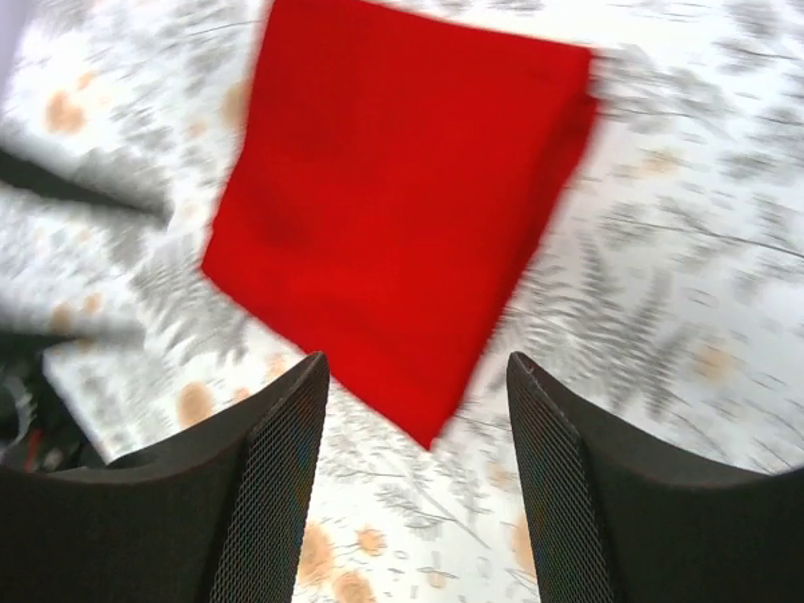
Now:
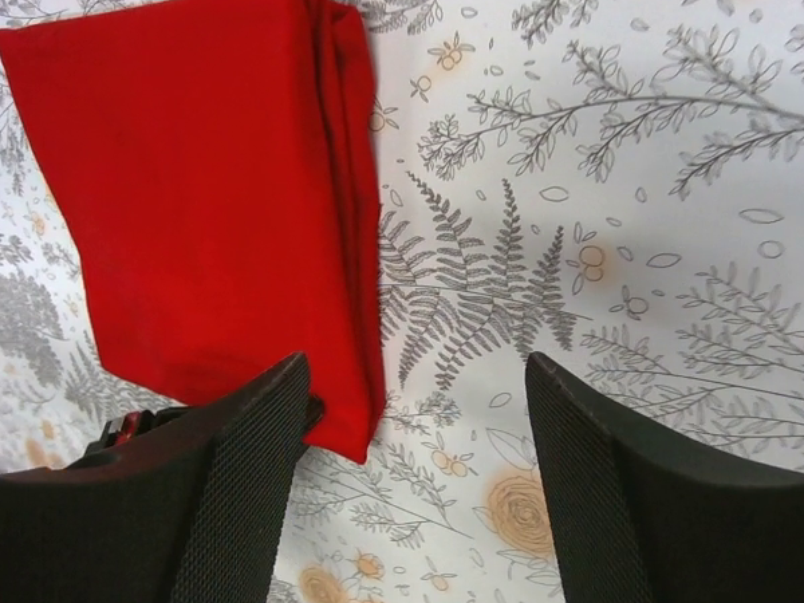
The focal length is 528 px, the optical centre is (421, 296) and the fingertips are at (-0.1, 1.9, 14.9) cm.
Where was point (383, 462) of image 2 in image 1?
[434, 454]
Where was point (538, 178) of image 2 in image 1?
[692, 280]
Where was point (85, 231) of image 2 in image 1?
[257, 155]
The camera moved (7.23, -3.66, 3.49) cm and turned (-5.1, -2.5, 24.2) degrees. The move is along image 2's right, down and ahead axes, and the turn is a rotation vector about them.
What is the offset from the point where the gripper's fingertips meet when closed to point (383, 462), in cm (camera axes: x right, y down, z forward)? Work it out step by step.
Same point in image 1: (434, 454)
Lens distortion: small
Corrected for the turn = (434, 454) rotated by (5.1, 2.5, -24.2) degrees = (509, 382)
Shift in x = 509 - 383 = 126 px
Pixels from centre = 509 - 421 = 88 px
Depth = (focal length * move right - pixels from centre * move ahead) / shift = (528 * 7.23 - 88 * 3.49) / 126 = (3817.44 - 307.12) / 126 = 3510.32 / 126 = 27.9 cm
Right of the camera = (x - centre x) * depth / focal length = (383 - 421) * 27.9 / 528 = -2.0 cm
Down from the camera = (y - centre y) * depth / focal length = (462 - 296) * 27.9 / 528 = 8.8 cm
From the fingertips = (right, down, depth) - fingertips = (-2.0, 8.8, 27.9) - (-0.1, 1.9, 14.9) = (-1.9, 6.9, 13.0) cm
Is that point where the fingertips would close? no
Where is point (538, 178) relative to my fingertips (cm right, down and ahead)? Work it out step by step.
Same point in image 1: (692, 280)
Lens distortion: small
Corrected for the turn = (692, 280) rotated by (5.1, 2.5, -24.2) degrees = (684, 114)
Shift in x = 684 - 538 = 146 px
Pixels from centre = 684 - 421 = 263 px
Depth = (focal length * move right - pixels from centre * move ahead) / shift = (528 * 7.23 - 263 * 3.49) / 146 = (3817.44 - 917.87) / 146 = 2899.57 / 146 = 19.9 cm
Right of the camera = (x - centre x) * depth / focal length = (538 - 421) * 19.9 / 528 = 4.4 cm
Down from the camera = (y - centre y) * depth / focal length = (178 - 296) * 19.9 / 528 = -4.4 cm
From the fingertips = (right, down, depth) - fingertips = (4.4, -4.4, 19.9) - (-0.1, 1.9, 14.9) = (4.5, -6.3, 5.0) cm
Is that point where the fingertips would close? no
